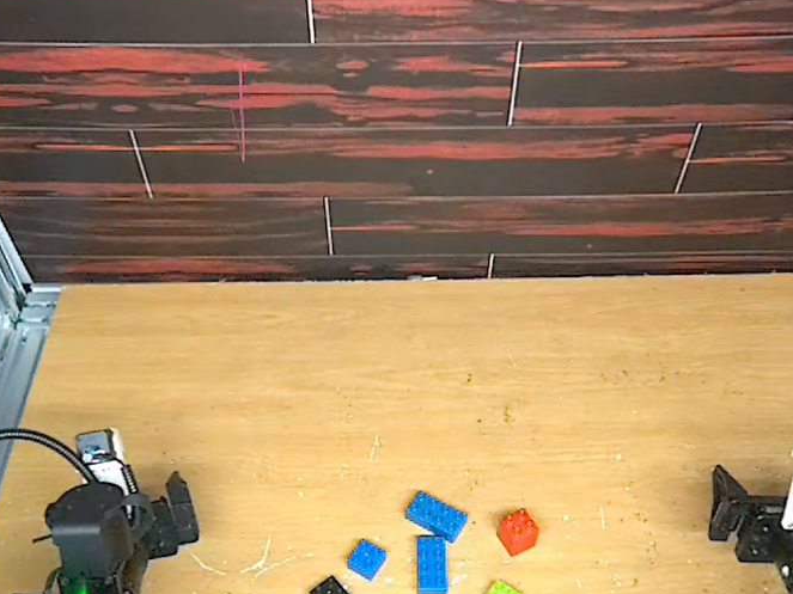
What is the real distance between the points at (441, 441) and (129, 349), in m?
0.442
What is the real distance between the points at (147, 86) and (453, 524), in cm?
60.4
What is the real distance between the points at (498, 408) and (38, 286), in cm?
68.6
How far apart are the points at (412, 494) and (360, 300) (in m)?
0.333
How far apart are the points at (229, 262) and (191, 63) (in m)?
0.324
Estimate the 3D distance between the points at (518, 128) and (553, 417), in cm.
35.4
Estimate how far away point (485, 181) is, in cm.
110.8
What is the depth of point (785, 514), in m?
0.819
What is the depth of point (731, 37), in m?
0.953
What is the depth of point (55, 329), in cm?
121.8
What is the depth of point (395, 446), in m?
1.070
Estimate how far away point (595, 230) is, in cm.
118.6
